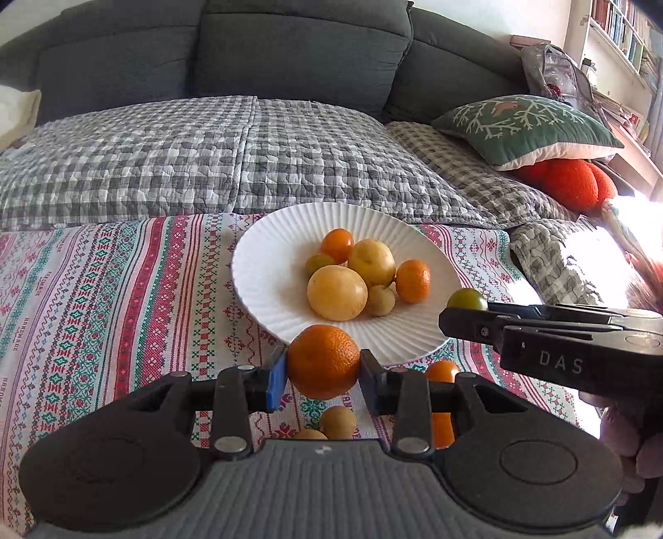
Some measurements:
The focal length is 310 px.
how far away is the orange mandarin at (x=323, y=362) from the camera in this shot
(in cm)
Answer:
about 13.2 cm
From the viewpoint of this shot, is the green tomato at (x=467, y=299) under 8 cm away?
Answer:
nope
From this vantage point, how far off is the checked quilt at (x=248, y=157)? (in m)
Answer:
about 0.378 m
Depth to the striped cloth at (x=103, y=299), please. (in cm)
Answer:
about 24.0 cm
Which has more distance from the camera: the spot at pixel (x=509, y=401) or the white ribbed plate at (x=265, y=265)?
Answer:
the white ribbed plate at (x=265, y=265)
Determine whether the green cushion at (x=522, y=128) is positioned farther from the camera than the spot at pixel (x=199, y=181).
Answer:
yep
